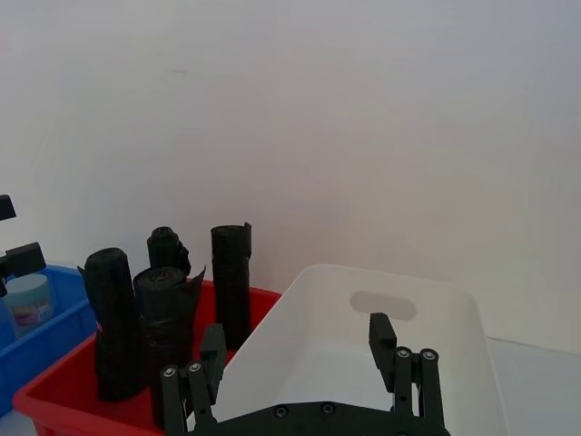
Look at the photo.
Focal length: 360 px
What's the distance from my viewpoint to the white box located at column 436, row 301, in inches? No need to be exact. Format: JSON
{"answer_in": 17}
I want to know how far the spot at column 219, row 46 is from the camera. (in inches) No need to be exact. Format: JSON
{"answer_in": 19}
How far away from the viewer does the spot at column 287, row 230 sit, in inches? No need to be exact. Format: JSON
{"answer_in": 21}
How far is the spot at column 183, row 314 located from the white box located at column 436, row 301, in inches? No need to be exact. Format: JSON
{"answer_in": 11}
Is the spot at column 46, row 102 nearer the camera than the spot at column 183, row 314 is? Format: JSON
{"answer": false}
Let me check the distance from the spot at column 46, row 102 to the spot at column 279, row 203. (in inches) No need to be exact. Format: JSON
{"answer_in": 17}
What distance is the spot at column 279, row 203 from the camera at, in inches? No need to be exact. Format: JSON
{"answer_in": 21}
